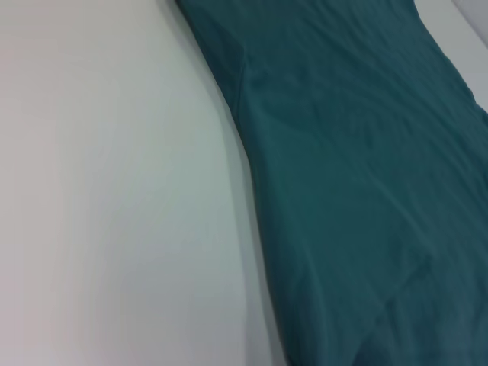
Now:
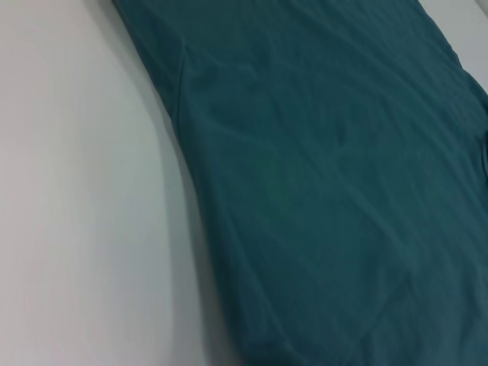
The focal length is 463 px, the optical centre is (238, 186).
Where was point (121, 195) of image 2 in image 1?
[198, 160]
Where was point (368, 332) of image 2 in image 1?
[394, 298]
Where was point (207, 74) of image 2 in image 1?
[261, 78]
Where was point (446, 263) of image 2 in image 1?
[461, 258]
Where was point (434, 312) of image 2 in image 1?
[450, 293]
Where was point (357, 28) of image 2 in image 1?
[383, 59]
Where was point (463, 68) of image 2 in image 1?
[476, 103]
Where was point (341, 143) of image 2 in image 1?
[370, 148]
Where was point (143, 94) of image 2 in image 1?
[212, 88]
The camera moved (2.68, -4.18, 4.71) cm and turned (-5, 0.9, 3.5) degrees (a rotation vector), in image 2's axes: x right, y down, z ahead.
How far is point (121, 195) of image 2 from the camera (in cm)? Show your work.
Match in image 1: (198, 160)
Lens distortion: small
Corrected for the turn = (198, 160) rotated by (5, -0.9, -3.5) degrees = (188, 122)
Shift in y = 122 - 195 = -73 px
Pixels from centre = 122 - 186 = -64 px
Depth = (focal length · move down - pixels from centre · move ahead) / shift = (463 · (-4.18) - (-64) · 4.71) / (-73) = (-1935.34 - (-301.44)) / (-73) = -1633.9 / (-73) = 22.4 cm
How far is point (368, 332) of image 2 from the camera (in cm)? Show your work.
Match in image 1: (394, 298)
Lens distortion: small
Corrected for the turn = (394, 298) rotated by (5, -0.9, -3.5) degrees = (389, 246)
Shift in y = 246 - 332 = -86 px
Pixels from centre = 246 - 186 = 60 px
Depth = (focal length · move down - pixels from centre · move ahead) / shift = (463 · (-4.18) - 60 · 4.71) / (-86) = (-1935.34 - 282.6) / (-86) = -2217.94 / (-86) = 25.8 cm
